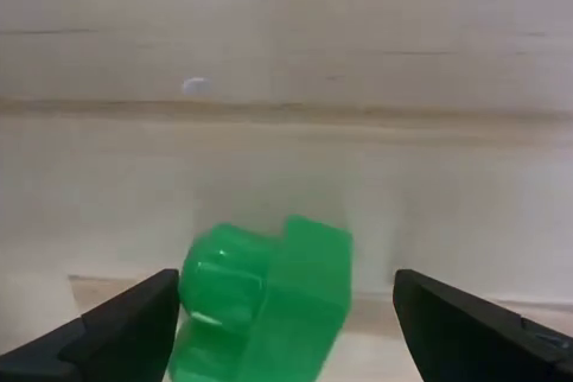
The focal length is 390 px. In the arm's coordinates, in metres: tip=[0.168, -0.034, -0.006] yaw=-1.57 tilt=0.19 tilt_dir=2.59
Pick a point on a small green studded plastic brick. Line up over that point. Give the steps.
Small green studded plastic brick: pixel (243, 380)
Spot straight below the gripper: (289, 284)
Offset right in the picture: about -0.010 m
Offset up in the picture: about -0.007 m
Picture right, in the arm's axes = (cos(yaw), sin(yaw)) = (cos(-1.57), sin(-1.57)) = (0.001, -1.000)
Picture up, in the arm's axes = (-sin(yaw), cos(yaw)) = (1.000, 0.001)
Move = offset right * picture right + offset up * picture up = -0.010 * (0.001, -1.000) + (-0.007) * (1.000, 0.001) = (-0.007, 0.010) m
Goal = tip + move = (0.168, -0.034) + (-0.007, 0.010) = (0.161, -0.024) m
Length of the move = sqrt((-0.007)^2 + 0.010^2) = 0.012 m
Lined up before moving (within 0.02 m)? 0.012 < 0.02, so yes
